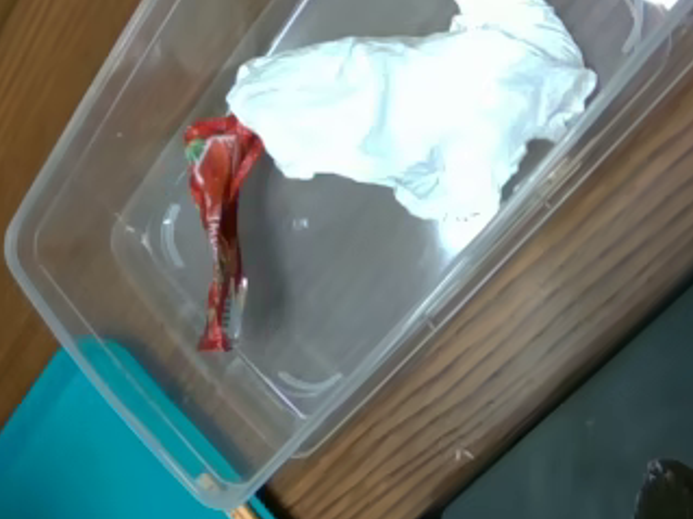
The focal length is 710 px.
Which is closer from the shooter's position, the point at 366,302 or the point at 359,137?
the point at 359,137

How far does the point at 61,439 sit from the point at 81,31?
0.928 ft

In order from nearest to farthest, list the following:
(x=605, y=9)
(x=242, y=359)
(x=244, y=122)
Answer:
(x=605, y=9) → (x=244, y=122) → (x=242, y=359)

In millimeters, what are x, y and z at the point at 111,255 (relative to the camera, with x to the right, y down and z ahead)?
(-153, -3, 449)

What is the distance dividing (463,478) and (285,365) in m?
0.12

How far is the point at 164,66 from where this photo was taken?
0.35 meters

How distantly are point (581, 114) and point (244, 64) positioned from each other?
0.631 feet

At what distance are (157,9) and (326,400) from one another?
0.707 ft

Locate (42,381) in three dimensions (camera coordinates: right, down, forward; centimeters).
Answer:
(-21.3, 8.5, 48.2)

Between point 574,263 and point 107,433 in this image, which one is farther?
point 107,433

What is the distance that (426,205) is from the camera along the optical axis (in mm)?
358

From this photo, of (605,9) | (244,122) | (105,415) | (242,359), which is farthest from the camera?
(105,415)

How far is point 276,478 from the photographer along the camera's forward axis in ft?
1.39

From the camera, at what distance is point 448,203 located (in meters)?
0.35

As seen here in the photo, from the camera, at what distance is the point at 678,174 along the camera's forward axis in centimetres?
33.2

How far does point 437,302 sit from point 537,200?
72 mm

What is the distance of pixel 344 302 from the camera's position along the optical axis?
1.304 ft

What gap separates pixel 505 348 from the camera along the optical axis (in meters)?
0.37

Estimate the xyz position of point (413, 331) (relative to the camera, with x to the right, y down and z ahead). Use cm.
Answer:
(3.5, 3.8, 37.9)

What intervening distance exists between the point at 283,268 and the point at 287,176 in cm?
5.3

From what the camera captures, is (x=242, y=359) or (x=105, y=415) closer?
(x=242, y=359)

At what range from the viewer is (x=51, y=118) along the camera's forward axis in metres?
0.47

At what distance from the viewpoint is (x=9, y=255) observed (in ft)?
1.16
